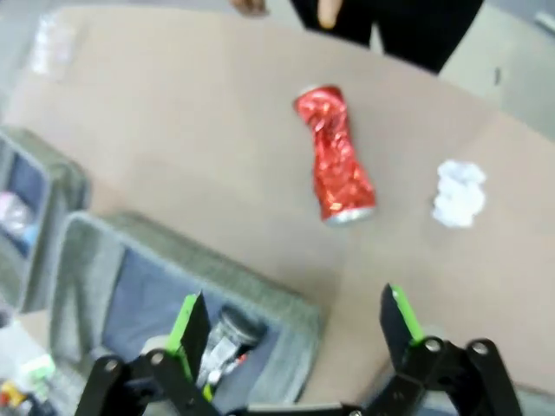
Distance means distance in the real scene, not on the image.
What's the spatial distance between pixel [422, 100] and pixel [482, 65]? Tell me briefly. About 1.190 metres.
Who is nearer to the camera, the brown bench near [174, 130] or pixel [485, 278]? Tell me briefly. pixel [485, 278]
Tell me the distance between the camera and the crushed red can near [334, 165]. Tell me briefly. 0.279 metres.
Say the depth of the small white paper wad near [460, 193]. Answer in a sentence. It's about 0.268 metres away.
How far does the crushed red can near [334, 165] sit from the small white paper wad near [460, 193]? Answer in a sentence. I'd say 0.126 metres.
In terms of distance to the camera, which is greater: pixel [161, 348] or pixel [160, 96]? Tell me briefly. Farther: pixel [160, 96]
I need to know which of pixel [365, 201] and pixel [482, 65] is farther from the camera. Tell me briefly. Pixel [482, 65], I'd say.
